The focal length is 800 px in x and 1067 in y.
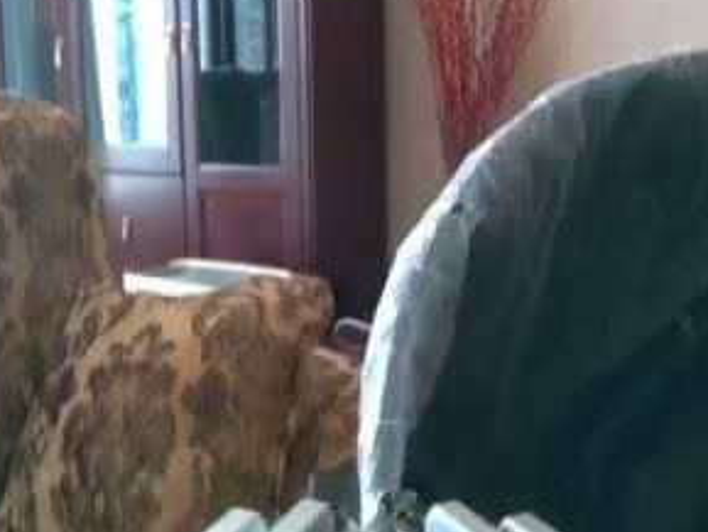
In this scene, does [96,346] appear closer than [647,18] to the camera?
Yes

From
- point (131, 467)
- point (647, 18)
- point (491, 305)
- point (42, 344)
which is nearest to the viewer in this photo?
point (491, 305)

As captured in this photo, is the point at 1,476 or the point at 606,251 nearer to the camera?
the point at 606,251

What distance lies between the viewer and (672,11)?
2057mm

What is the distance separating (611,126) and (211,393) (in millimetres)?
750

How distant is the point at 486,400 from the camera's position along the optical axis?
0.754 feet

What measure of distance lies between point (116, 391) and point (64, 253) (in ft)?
0.971

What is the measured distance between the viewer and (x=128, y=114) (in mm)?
2607

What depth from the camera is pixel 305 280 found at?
1029 mm

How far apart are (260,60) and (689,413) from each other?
2124 mm

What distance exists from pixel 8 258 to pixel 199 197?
1.331 meters

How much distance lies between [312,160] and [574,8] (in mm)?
787

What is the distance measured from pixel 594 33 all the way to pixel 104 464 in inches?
66.23

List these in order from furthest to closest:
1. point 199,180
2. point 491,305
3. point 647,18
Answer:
1. point 199,180
2. point 647,18
3. point 491,305

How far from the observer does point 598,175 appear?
233 millimetres

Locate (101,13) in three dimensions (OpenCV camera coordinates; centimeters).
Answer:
(-85.6, -64.3, 264.0)

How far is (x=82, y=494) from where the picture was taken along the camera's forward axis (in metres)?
0.946

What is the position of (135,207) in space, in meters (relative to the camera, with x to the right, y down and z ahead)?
(-0.722, -0.149, 2.596)

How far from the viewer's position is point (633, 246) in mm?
241

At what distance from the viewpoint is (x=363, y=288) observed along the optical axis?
2.412 meters

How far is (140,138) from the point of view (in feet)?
8.435

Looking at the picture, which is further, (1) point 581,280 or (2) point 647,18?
(2) point 647,18

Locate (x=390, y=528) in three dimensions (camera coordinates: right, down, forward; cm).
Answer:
(0.7, 4.0, 16.6)
